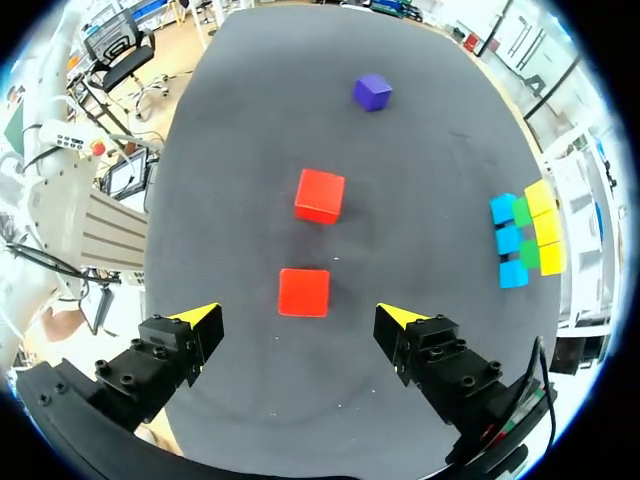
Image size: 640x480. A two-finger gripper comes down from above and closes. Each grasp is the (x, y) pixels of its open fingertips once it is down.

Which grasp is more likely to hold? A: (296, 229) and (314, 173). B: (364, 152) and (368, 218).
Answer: A

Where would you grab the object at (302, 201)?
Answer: [[284, 195], [350, 209]]

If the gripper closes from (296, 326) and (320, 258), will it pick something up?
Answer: Yes

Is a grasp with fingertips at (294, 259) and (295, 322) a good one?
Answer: Yes

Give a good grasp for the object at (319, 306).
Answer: [[267, 289], [339, 291]]

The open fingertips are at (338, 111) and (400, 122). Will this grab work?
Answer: No

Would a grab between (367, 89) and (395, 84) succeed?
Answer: No

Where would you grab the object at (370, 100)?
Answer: [[340, 92], [398, 106]]

